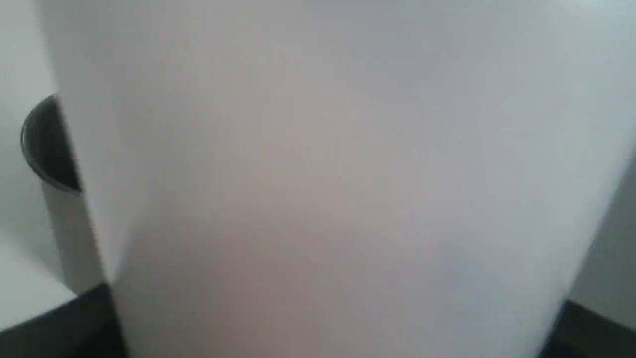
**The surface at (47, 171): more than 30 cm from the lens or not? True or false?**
False.

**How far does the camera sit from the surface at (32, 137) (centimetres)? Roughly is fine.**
22 cm.

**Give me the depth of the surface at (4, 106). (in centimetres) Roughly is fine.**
38 cm.

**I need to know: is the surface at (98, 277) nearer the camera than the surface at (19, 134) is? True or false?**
True.

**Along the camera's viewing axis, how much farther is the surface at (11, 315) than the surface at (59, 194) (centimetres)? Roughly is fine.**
6 cm.

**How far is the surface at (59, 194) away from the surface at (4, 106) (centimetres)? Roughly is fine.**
24 cm.

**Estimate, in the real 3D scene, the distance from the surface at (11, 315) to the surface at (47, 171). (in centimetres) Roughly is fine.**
11 cm.

